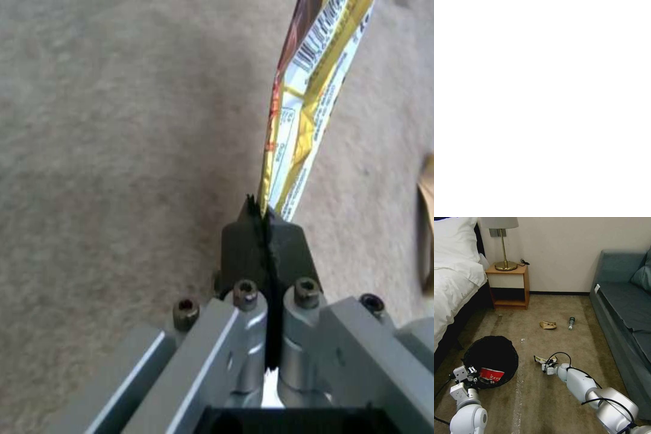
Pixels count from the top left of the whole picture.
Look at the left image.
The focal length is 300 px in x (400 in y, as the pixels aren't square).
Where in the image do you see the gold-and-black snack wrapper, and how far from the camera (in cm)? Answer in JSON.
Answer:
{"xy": [302, 102], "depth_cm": 12.9}

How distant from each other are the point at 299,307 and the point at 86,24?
0.11m

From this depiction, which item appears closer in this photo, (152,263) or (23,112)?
(23,112)

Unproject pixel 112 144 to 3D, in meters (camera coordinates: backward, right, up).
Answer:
(-0.123, -0.043, 0.022)

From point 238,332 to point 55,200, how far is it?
3.00 inches

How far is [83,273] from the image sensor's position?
116mm

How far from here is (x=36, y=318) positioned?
106 mm

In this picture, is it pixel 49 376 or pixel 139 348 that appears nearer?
pixel 139 348

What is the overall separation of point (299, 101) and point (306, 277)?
0.06 metres

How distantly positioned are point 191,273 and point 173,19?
9.3 centimetres

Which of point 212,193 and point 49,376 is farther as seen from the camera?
point 212,193

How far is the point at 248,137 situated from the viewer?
0.17 metres

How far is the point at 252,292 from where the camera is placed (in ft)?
0.30

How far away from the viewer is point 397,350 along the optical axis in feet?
0.21

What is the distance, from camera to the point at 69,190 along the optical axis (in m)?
0.11

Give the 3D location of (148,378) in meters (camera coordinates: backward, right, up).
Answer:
(-0.071, -0.016, -0.029)

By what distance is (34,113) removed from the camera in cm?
10.5

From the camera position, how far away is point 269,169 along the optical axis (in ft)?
0.42
